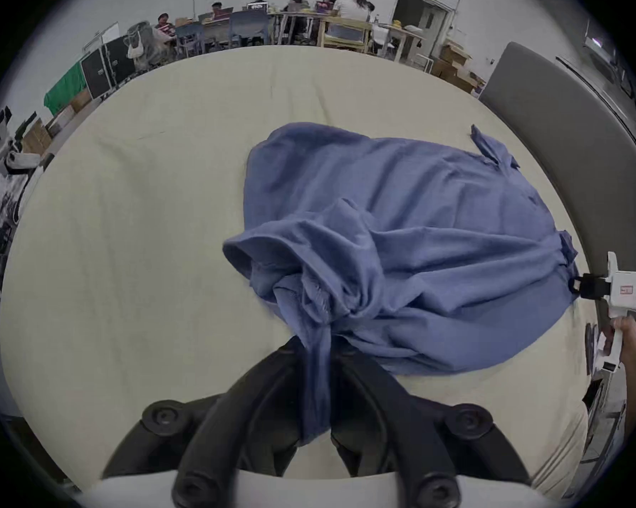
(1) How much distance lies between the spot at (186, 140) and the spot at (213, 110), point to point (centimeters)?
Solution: 8.7 centimeters
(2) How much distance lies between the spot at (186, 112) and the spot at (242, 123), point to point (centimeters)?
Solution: 14.3 centimeters
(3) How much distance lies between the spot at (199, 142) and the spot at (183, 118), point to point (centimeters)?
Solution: 10.5 centimeters
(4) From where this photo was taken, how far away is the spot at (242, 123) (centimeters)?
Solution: 23.2 centimeters
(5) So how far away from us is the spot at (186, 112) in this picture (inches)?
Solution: 9.7 inches
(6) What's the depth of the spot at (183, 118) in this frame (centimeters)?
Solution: 23.7 centimeters
